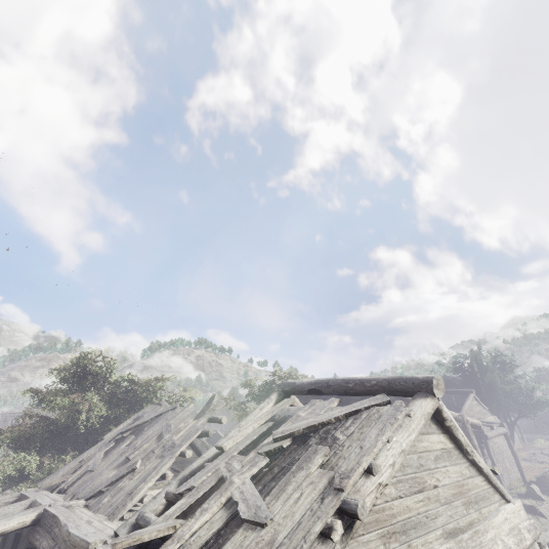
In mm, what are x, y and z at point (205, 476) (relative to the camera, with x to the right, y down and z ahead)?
(-1356, 4070, 6512)

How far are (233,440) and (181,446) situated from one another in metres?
3.56

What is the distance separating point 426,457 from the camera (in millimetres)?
6095

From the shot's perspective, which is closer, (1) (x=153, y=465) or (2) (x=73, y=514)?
(2) (x=73, y=514)

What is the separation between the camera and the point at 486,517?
22.9 ft

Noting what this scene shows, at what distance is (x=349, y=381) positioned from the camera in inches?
319

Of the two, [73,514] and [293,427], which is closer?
[293,427]

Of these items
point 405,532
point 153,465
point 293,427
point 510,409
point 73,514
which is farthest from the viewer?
point 510,409

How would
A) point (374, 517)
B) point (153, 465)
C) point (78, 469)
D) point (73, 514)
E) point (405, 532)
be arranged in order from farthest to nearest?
point (78, 469)
point (153, 465)
point (73, 514)
point (405, 532)
point (374, 517)

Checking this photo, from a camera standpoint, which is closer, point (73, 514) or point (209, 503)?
point (209, 503)

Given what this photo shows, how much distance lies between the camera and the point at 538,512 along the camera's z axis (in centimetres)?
2214

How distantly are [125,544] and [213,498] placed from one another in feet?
4.49

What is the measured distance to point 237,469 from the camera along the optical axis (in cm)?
625

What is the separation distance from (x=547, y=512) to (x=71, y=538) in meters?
30.8

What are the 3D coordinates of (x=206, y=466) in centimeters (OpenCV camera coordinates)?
(-143, 413, 695)

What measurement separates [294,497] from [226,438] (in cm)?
334

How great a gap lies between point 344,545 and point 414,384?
345cm

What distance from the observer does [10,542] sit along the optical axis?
1126cm

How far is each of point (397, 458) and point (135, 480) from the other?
26.4 ft

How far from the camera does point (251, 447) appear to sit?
7103 mm

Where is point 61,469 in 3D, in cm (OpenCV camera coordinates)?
(-850, 797, 1336)

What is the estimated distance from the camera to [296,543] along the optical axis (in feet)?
13.2

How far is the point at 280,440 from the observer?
6603 millimetres
